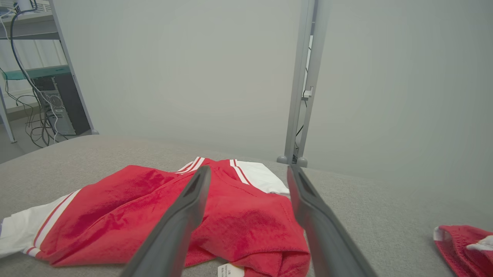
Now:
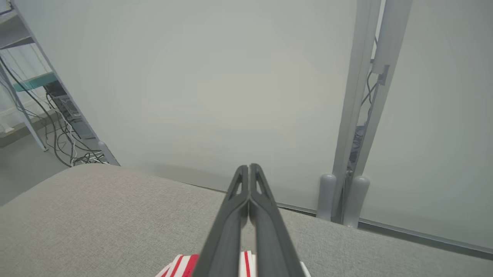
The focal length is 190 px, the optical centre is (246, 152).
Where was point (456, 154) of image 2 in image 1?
[351, 140]
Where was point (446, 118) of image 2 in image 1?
[343, 118]
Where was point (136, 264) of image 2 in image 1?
[173, 164]
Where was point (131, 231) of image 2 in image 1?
[163, 155]
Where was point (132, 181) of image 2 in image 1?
[152, 139]
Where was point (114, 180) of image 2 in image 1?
[138, 139]
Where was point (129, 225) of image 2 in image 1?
[161, 153]
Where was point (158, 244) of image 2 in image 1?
[183, 159]
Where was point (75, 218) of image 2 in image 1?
[119, 151]
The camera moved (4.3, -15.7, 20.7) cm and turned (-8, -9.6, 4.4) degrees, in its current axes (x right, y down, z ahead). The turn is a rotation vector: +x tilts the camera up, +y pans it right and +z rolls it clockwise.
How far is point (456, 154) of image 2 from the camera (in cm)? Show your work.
In image 1: (351, 140)
Lens distortion: too large to triangulate
Estimated depth ≈ 34.3 cm
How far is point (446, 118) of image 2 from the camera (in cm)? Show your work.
In image 1: (343, 118)
Lens distortion: too large to triangulate
Estimated depth ≈ 31.8 cm
